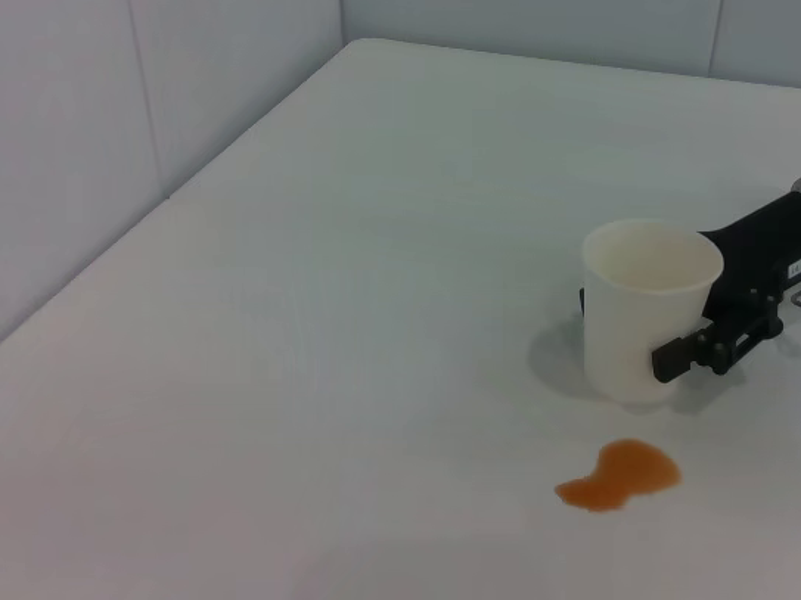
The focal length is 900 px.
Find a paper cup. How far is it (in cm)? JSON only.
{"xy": [643, 308], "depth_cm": 44.4}
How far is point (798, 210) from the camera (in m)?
0.503
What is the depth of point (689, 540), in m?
0.405
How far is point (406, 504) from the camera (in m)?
0.414
